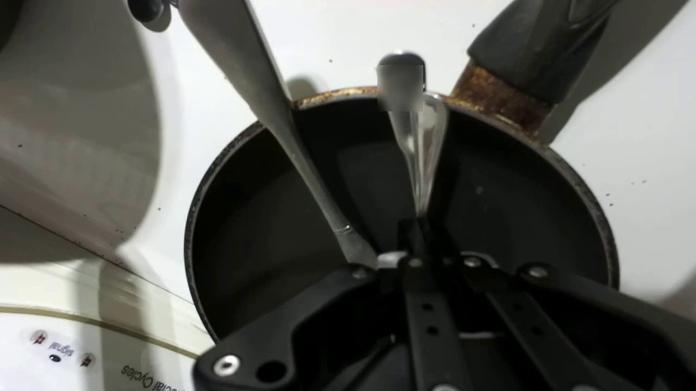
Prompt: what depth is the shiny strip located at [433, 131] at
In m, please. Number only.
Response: 0.152

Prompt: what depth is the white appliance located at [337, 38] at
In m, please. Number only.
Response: 0.181

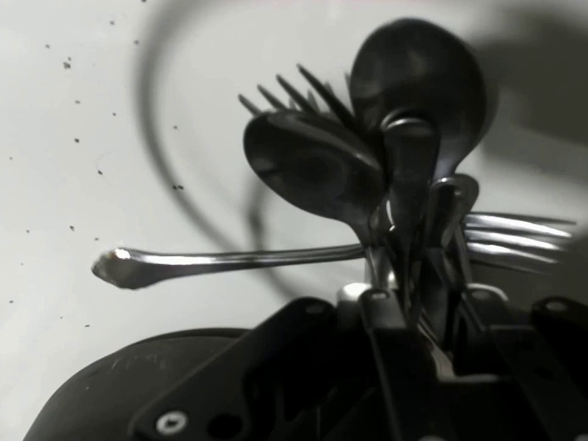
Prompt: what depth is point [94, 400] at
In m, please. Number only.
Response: 0.180

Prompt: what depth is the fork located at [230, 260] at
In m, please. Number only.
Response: 0.185

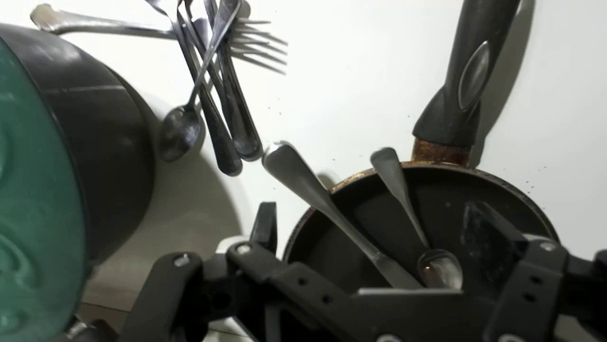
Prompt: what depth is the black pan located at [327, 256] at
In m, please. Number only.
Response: 0.286

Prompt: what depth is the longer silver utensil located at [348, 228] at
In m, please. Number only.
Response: 0.242

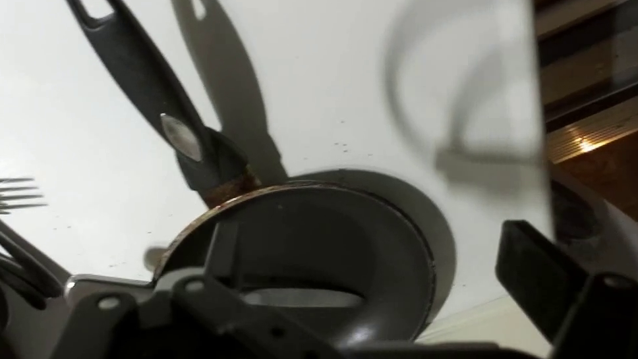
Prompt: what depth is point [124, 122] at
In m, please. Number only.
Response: 0.294

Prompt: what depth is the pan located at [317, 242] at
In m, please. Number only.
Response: 0.359

